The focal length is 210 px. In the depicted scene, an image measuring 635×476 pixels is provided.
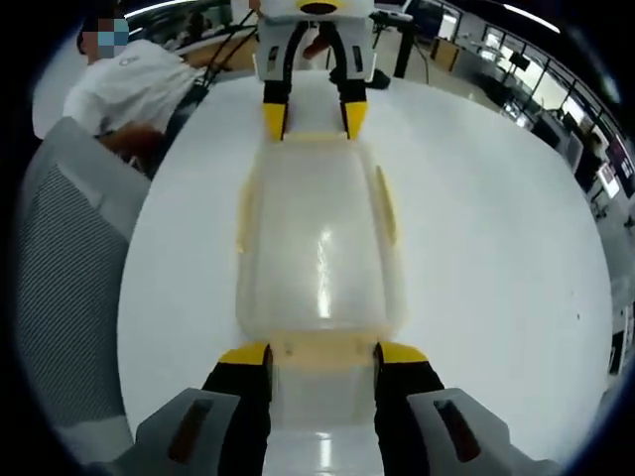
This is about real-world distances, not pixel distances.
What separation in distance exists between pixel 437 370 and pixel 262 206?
0.617ft

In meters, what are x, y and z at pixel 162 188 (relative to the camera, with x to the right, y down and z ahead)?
(-0.173, -0.061, 0.177)

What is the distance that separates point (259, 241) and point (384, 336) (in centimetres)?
11.3

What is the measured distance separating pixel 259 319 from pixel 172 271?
8.7 cm

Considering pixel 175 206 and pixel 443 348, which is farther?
pixel 175 206

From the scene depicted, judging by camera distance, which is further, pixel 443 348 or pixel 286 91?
pixel 286 91

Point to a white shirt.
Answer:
(124, 84)

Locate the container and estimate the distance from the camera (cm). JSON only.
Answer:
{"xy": [317, 248], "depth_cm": 15.3}

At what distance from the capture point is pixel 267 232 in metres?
0.157

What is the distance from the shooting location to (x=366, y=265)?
14.9 cm

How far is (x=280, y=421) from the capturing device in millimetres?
103

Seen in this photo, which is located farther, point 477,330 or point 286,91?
point 286,91

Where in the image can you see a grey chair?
(69, 268)

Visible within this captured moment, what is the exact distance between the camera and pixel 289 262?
14.8 cm

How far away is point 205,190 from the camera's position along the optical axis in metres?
0.174

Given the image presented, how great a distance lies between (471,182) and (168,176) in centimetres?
34.9

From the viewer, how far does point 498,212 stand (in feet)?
0.577

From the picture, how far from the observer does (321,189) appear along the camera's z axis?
175mm

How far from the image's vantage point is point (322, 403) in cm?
11.0

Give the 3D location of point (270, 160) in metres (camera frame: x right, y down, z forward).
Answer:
(-0.049, -0.082, 0.189)
